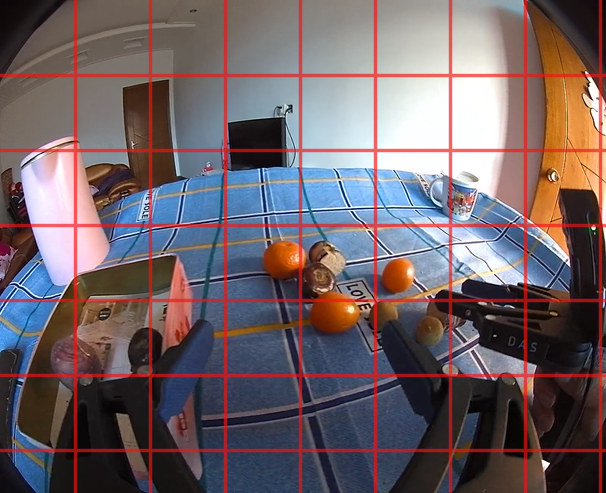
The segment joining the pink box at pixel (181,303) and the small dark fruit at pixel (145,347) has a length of 5 centimeters.
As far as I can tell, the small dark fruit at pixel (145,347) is 14 centimeters from the camera.
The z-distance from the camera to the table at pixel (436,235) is 34 centimeters.
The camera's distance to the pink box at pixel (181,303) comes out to 18 centimeters.
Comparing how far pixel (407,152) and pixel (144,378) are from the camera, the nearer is pixel (144,378).
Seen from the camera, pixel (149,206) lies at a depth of 38 centimeters.
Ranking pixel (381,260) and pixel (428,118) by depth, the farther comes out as pixel (428,118).
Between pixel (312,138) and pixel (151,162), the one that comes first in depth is pixel (312,138).
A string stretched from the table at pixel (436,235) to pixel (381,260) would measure 15 centimeters.
